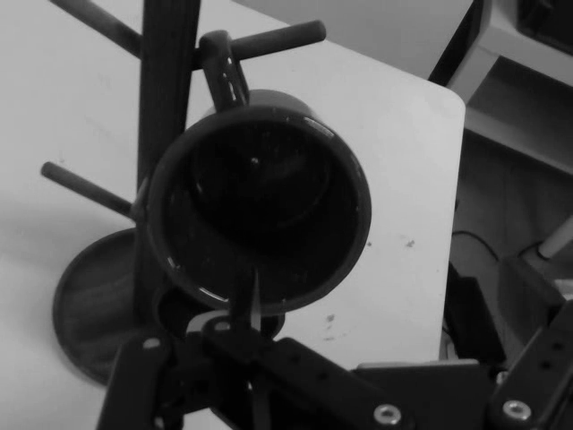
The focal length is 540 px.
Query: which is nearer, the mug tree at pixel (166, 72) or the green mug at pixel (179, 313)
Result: mug tree
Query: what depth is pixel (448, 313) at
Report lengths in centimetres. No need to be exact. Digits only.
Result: 116
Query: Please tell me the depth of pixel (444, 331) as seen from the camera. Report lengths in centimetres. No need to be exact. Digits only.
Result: 117
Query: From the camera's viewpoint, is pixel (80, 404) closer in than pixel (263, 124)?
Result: no
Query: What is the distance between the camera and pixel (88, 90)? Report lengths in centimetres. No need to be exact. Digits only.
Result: 57
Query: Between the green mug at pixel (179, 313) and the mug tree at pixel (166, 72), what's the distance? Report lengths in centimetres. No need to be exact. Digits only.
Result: 20
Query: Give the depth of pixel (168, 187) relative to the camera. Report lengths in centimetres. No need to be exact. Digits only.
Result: 24
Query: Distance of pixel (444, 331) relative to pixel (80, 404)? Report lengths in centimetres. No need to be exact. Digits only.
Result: 93
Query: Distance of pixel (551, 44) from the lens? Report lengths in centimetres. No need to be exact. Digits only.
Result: 110
